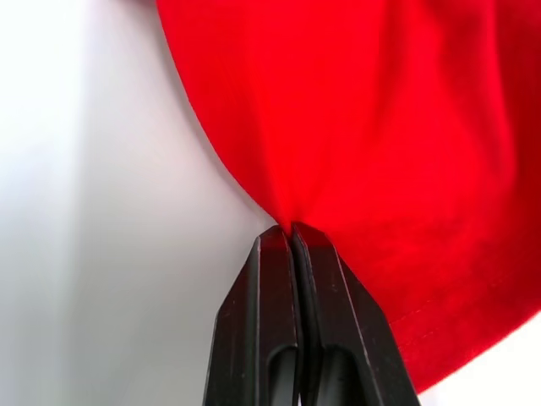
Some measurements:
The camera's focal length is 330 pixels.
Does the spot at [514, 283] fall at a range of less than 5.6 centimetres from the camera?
no

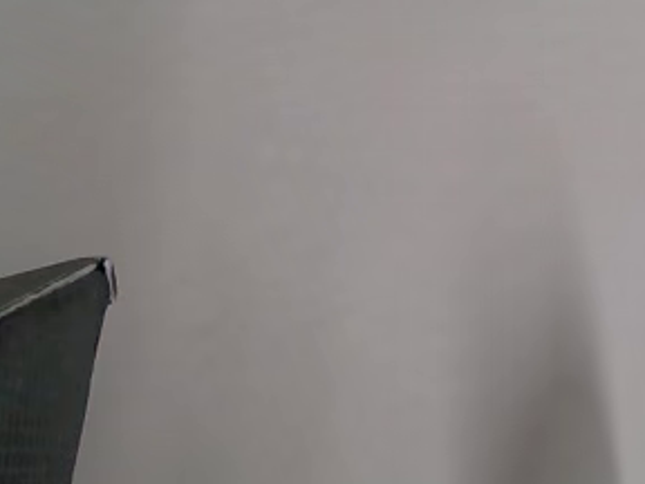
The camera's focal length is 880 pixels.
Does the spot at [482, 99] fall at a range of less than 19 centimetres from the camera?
yes

